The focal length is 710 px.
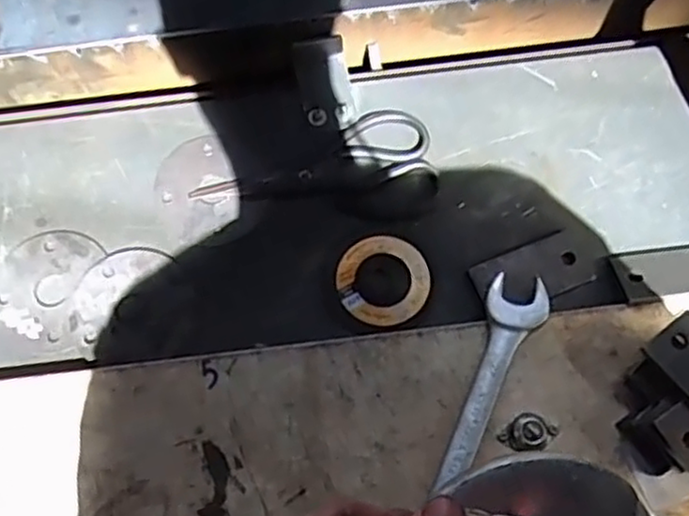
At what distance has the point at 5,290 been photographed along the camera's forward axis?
2.054ft

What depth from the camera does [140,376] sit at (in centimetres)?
58.2

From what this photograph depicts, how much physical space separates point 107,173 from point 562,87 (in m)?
0.43

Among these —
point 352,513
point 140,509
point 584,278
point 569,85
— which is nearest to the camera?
point 352,513

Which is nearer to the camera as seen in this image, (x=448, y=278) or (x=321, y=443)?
(x=321, y=443)

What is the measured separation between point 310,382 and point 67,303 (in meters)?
0.23

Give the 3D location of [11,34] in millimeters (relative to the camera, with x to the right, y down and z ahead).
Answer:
(-315, -212, 676)

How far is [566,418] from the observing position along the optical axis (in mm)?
565

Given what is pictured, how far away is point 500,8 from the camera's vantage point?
28.39 inches

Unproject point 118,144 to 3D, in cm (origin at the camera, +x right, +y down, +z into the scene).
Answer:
(-21.2, -10.7, 67.0)

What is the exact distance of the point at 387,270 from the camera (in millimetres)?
625

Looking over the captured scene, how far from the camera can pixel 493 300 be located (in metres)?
0.59

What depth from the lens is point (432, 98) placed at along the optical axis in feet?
2.21

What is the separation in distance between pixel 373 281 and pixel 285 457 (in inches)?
6.51

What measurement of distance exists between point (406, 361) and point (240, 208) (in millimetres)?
202

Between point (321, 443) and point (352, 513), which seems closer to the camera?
point (352, 513)

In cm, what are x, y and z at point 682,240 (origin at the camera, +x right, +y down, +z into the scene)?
(30.0, -1.5, 63.1)

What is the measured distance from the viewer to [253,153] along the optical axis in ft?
2.16

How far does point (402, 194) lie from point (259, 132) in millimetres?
145

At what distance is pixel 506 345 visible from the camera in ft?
1.90

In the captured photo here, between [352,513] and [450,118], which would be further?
[450,118]

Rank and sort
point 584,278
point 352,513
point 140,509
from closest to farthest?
point 352,513 → point 140,509 → point 584,278

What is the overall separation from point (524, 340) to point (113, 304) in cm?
34.9
